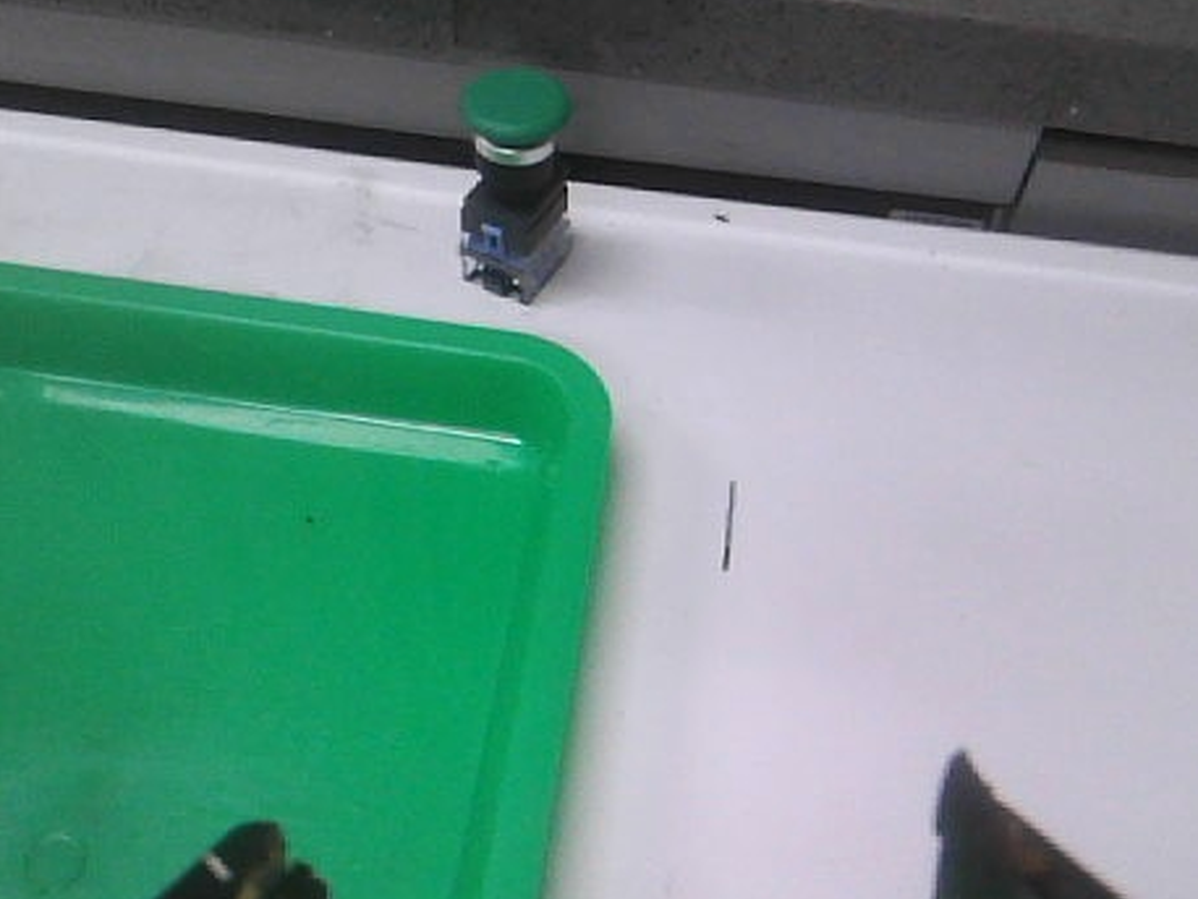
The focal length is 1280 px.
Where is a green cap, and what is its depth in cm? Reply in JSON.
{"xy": [513, 108], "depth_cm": 43.9}
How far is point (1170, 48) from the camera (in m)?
0.447
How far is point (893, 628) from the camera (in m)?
0.412
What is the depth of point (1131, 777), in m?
0.384
